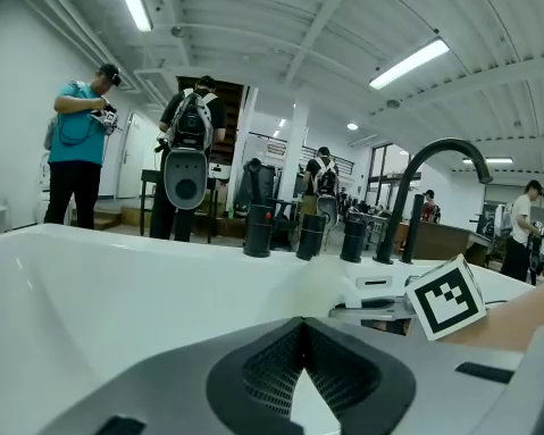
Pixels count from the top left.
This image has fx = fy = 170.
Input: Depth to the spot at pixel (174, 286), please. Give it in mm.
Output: The depth is 258 mm.
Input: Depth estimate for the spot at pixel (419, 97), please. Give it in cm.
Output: Looks like 178.0 cm.
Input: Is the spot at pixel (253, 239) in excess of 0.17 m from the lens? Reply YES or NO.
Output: YES
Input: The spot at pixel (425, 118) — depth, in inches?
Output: Maybe 88.3 in.
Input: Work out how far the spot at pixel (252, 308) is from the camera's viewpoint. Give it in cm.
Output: Around 27.9 cm.
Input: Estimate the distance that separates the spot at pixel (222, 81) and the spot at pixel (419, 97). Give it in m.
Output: Around 3.305 m, point to point.
